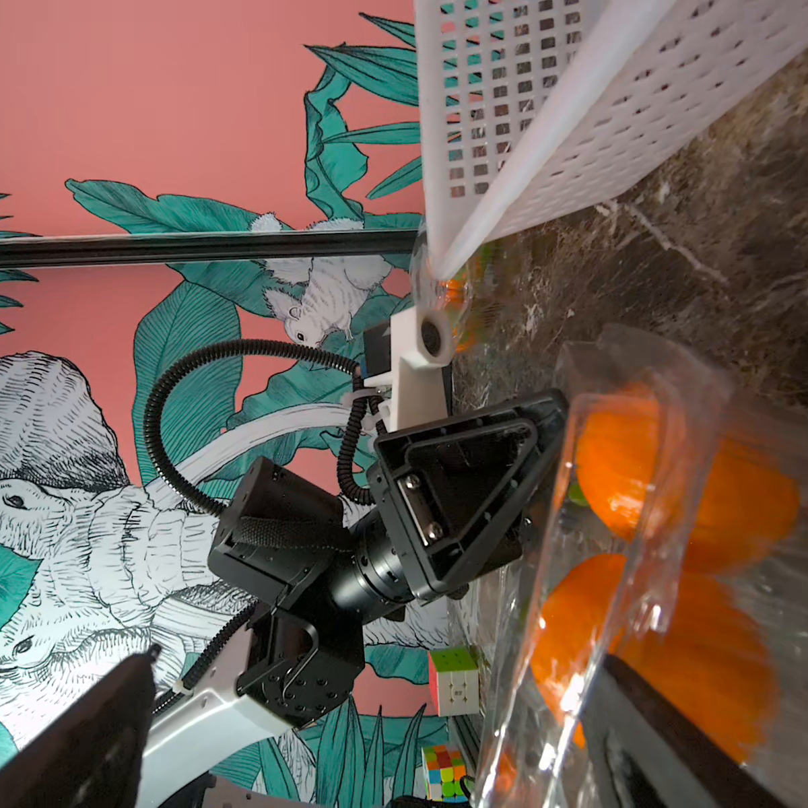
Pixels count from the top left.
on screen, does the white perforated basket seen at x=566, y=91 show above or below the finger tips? Above.
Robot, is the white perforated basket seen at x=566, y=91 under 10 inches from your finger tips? Yep.
